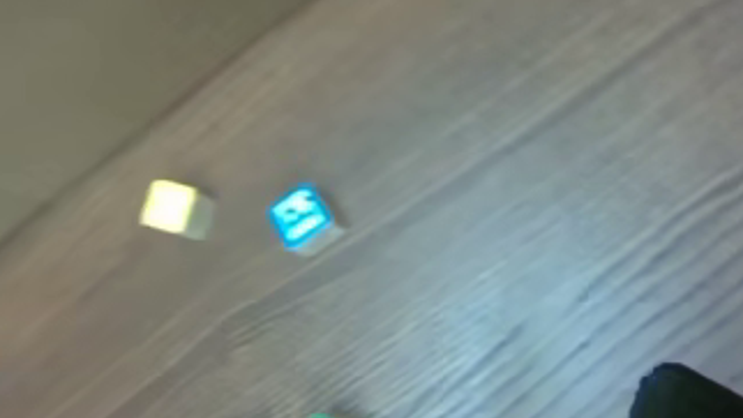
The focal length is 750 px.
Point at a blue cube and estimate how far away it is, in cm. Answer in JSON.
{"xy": [308, 227], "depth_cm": 45.0}
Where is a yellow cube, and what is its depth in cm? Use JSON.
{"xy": [178, 206], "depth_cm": 48.7}
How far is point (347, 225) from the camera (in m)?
0.467
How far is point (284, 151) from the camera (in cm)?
50.1
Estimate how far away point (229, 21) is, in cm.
47.5
